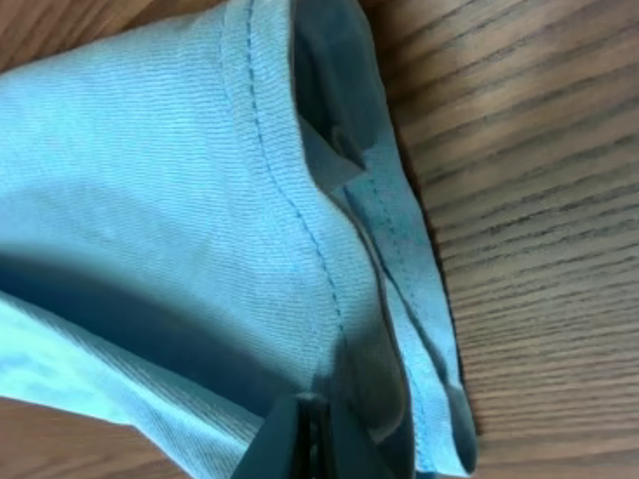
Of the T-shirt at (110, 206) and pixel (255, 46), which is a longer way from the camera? the T-shirt at (110, 206)
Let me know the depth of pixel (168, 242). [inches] 5.7 inches
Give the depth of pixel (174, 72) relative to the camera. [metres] 0.114 metres
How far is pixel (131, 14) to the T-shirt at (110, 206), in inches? 2.0 inches
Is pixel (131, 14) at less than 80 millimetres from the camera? no
